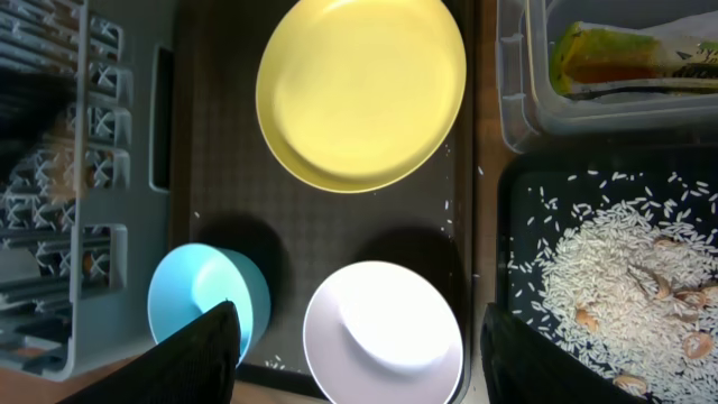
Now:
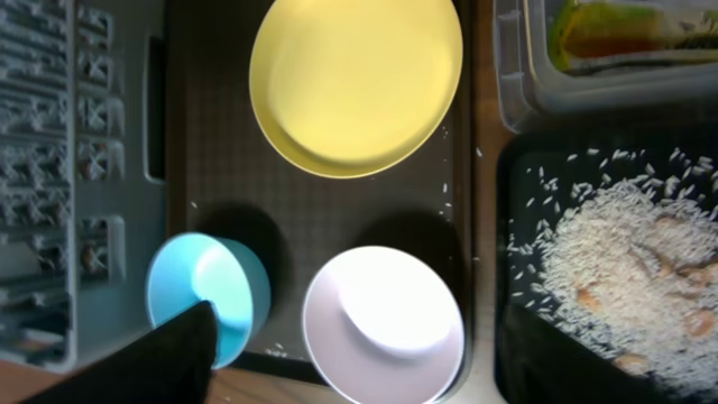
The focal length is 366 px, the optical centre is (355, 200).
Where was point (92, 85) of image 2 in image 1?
[100, 94]
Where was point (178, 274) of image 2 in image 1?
[179, 284]
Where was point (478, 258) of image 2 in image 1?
[478, 275]
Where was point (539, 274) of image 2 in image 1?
[538, 292]
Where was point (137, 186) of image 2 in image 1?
[141, 195]
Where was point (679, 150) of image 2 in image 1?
[676, 175]
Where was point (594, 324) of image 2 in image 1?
[592, 344]
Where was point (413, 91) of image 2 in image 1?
[417, 109]
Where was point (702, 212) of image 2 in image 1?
[699, 236]
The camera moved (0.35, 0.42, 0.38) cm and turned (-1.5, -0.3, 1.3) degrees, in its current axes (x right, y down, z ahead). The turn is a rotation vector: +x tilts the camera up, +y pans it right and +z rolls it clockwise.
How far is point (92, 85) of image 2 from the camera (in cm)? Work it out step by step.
Match in image 1: (100, 94)
Lens distortion: small
With the camera's turn undone = (100, 94) rotated by (1.5, 0.3, -1.3) degrees = (98, 90)
Disparity in x = 98 - 92 = 6 px, too small to triangulate
Depth by eye ≈ 31.4 cm
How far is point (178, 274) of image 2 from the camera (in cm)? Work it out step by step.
Match in image 1: (179, 284)
Lens distortion: small
With the camera's turn undone = (179, 284) rotated by (1.5, 0.3, -1.3) degrees = (184, 278)
Disparity in x = 184 - 178 = 6 px, too small to triangulate
Depth by eye ≈ 35.4 cm
